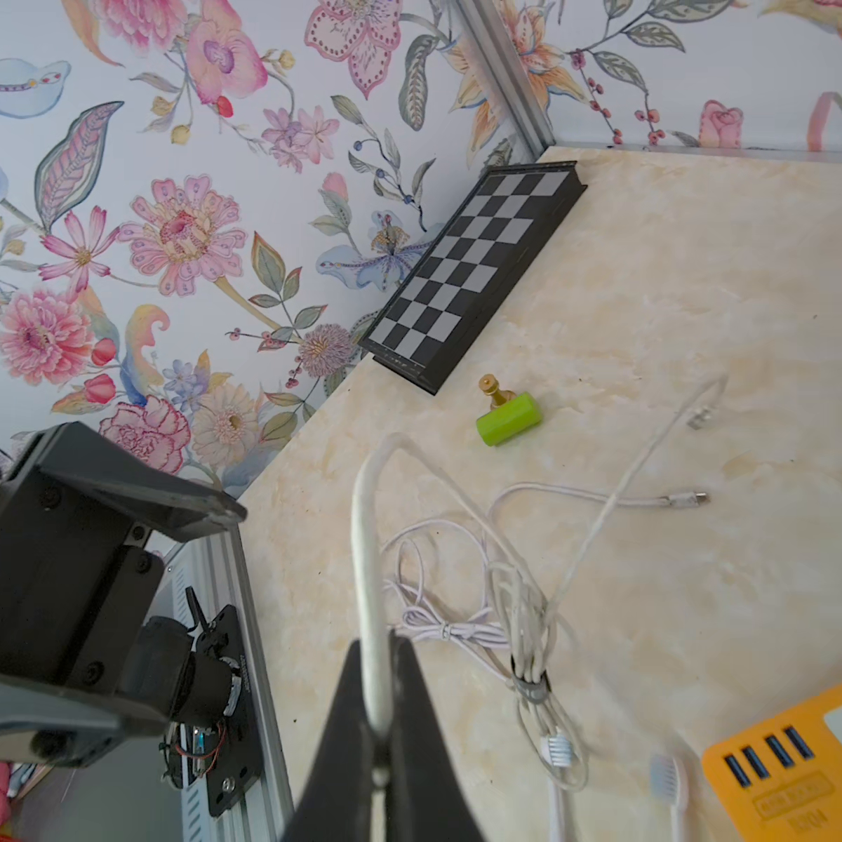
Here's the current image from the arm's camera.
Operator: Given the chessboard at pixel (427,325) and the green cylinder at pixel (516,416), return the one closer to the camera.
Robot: the green cylinder
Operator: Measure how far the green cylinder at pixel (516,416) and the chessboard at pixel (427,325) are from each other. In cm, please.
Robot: about 19.3 cm
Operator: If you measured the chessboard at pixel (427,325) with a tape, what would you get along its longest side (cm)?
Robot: about 32.0 cm
